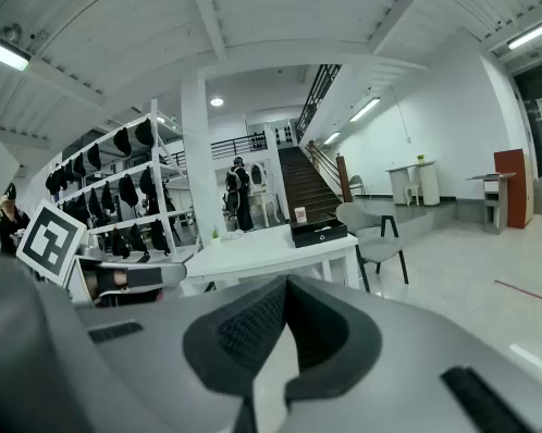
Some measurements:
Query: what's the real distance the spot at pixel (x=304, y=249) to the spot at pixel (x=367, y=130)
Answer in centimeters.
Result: I get 459.3 centimeters.
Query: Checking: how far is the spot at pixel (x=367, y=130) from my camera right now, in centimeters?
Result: 364.4 centimeters, roughly.
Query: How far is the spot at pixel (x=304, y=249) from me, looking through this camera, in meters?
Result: About 0.676 meters from the camera.
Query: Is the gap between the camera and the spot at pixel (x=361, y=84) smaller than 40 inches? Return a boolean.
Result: false
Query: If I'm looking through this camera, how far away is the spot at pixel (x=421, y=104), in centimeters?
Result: About 186.4 centimeters from the camera.
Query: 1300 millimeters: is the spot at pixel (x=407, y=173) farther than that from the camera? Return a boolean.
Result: true
